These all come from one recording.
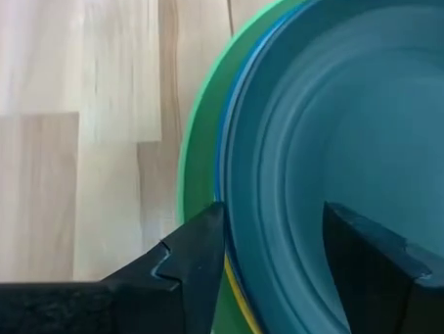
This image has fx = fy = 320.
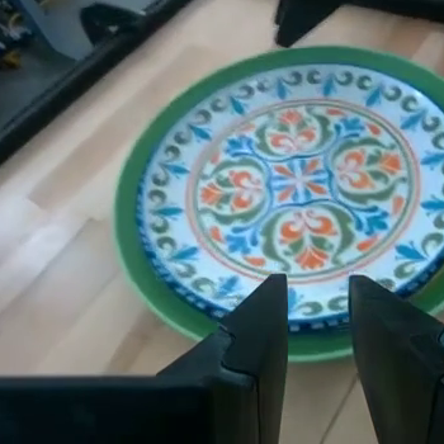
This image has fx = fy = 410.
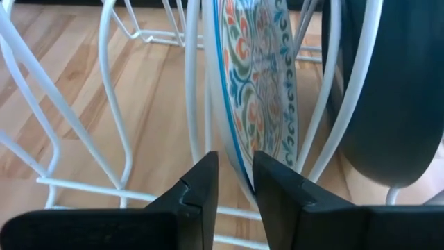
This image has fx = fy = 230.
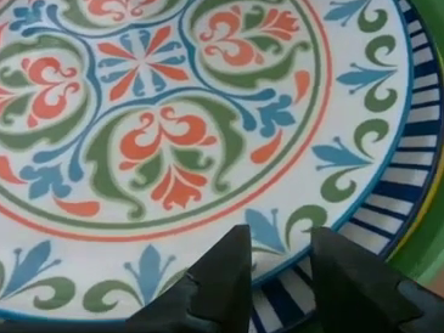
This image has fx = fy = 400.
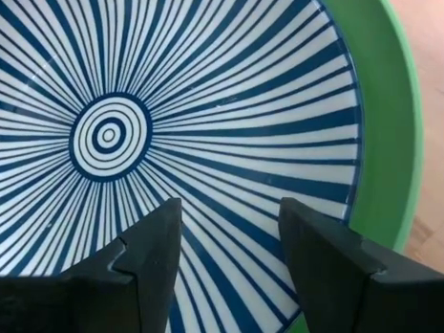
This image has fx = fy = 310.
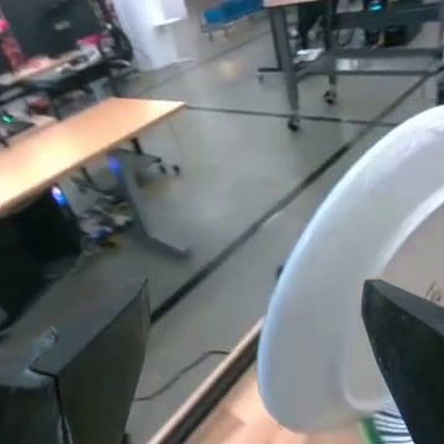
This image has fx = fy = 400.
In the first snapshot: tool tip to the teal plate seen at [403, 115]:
9 cm.
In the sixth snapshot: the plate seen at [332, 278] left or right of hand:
Right.
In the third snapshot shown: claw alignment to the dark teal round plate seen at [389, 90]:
7 cm right, 3 cm up.
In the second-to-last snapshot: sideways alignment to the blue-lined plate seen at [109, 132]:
6 cm left.
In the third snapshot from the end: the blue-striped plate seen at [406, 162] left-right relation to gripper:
Right.
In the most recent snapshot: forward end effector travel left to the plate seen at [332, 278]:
5 cm.
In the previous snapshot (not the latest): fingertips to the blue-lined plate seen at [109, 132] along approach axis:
5 cm.
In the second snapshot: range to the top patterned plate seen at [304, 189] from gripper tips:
16 cm.
